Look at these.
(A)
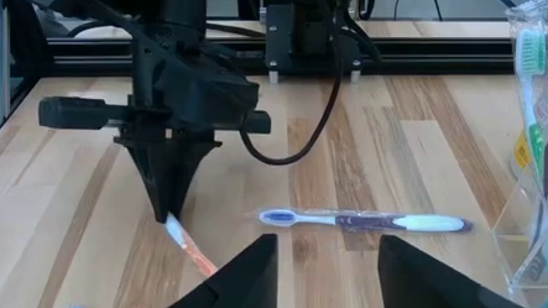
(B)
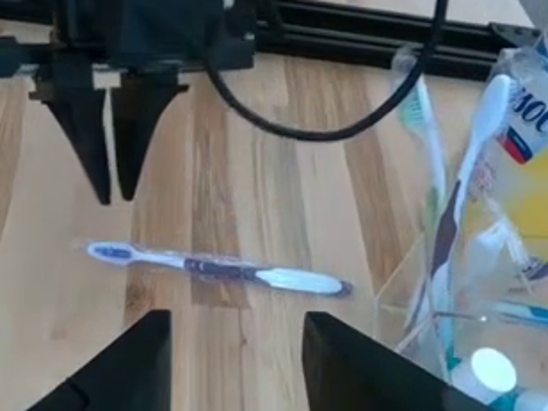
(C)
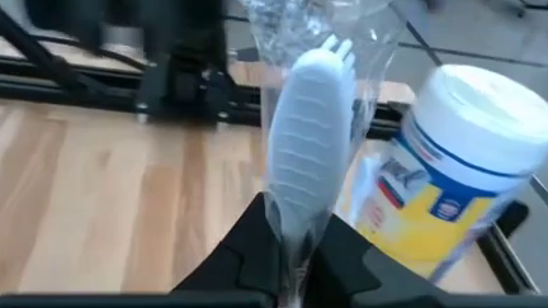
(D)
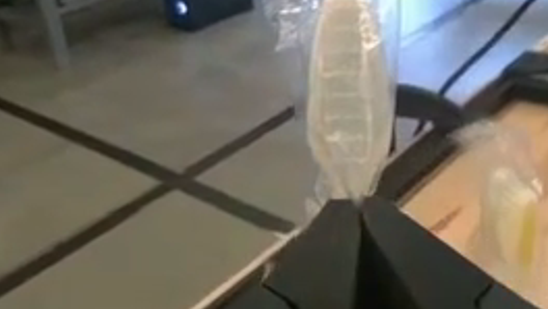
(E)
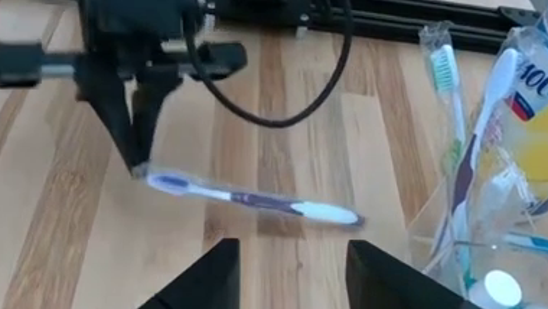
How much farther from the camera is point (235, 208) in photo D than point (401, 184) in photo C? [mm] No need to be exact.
1775
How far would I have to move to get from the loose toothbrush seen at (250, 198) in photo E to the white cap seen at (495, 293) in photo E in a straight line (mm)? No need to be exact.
197
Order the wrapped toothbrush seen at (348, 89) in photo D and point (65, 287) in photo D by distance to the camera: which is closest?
wrapped toothbrush seen at (348, 89) in photo D
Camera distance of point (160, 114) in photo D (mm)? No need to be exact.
2803
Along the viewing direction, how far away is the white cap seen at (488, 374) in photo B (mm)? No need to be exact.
289
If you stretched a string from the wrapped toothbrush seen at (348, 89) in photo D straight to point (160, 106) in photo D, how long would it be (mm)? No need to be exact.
2826
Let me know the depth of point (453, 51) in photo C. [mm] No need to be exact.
3296
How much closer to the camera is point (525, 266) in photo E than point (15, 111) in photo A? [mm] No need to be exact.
74
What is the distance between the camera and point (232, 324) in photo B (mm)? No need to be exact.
377
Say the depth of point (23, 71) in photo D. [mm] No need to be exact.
3499
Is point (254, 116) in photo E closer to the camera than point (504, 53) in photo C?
yes
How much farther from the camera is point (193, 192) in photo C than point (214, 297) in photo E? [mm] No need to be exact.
399
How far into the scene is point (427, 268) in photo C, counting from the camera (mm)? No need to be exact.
397
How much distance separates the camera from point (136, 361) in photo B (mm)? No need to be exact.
79
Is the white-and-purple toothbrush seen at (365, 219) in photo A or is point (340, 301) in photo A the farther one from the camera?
white-and-purple toothbrush seen at (365, 219) in photo A
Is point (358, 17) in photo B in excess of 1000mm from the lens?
no
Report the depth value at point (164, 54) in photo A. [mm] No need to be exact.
291
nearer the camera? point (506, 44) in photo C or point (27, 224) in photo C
point (27, 224) in photo C
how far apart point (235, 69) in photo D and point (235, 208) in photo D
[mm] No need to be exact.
1143
